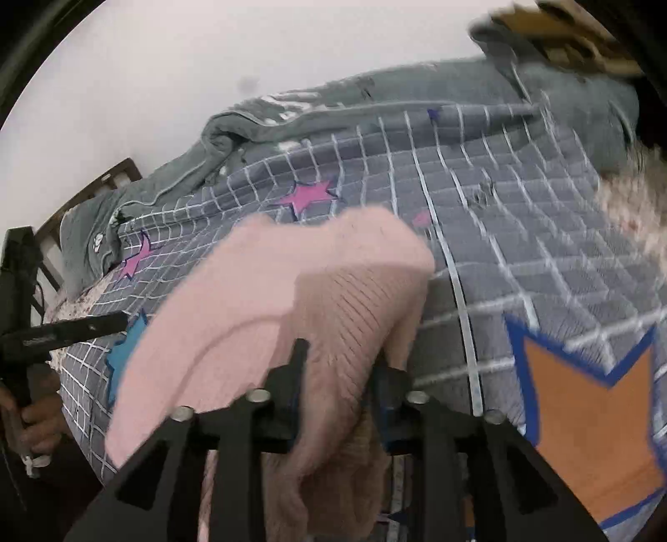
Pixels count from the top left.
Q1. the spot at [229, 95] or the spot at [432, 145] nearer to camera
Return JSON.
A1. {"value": "spot at [432, 145]"}

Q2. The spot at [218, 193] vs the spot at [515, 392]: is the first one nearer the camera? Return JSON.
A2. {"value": false}

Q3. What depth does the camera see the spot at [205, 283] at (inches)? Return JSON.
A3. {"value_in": 7.5}

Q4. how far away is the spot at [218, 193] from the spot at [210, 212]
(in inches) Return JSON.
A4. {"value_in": 1.9}

